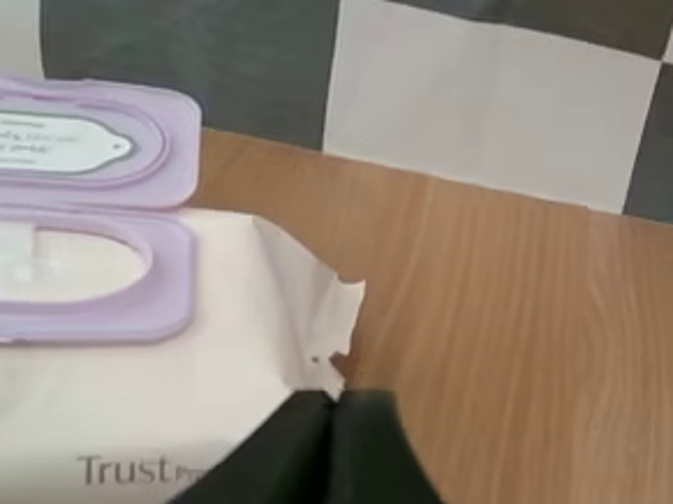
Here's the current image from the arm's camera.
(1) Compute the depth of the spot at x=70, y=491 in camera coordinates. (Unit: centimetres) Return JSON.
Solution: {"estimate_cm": 21.3}
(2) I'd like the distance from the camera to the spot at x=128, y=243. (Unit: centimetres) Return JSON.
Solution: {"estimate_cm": 26.8}
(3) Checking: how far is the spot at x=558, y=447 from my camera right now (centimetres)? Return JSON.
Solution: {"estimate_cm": 31.1}
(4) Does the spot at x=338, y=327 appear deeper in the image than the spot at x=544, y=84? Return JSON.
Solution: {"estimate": false}
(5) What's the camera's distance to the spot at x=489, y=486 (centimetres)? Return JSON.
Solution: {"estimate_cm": 29.5}
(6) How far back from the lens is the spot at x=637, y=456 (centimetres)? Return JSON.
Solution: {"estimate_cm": 30.9}
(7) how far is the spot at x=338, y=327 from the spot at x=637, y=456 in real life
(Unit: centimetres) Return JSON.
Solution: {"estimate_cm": 11.4}
